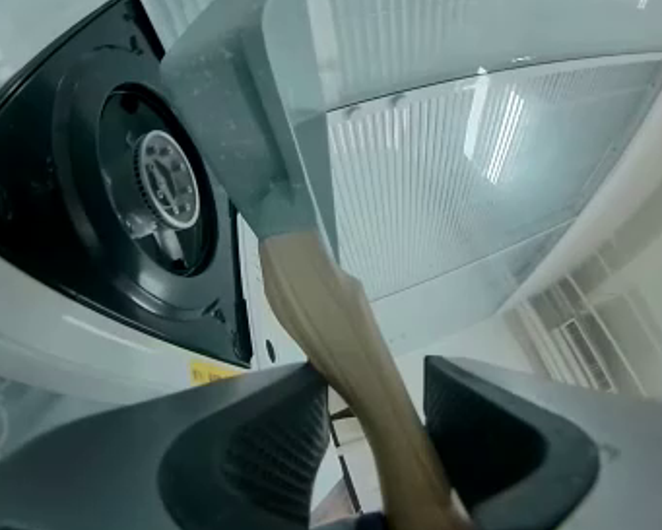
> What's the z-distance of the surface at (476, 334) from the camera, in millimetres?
around 3358 millimetres
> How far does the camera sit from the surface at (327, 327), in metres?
around 0.102 metres
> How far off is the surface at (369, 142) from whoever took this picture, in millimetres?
around 616 millimetres
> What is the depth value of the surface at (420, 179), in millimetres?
around 777 millimetres
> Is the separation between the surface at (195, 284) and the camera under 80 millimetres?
no
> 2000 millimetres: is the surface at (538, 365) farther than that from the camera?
yes
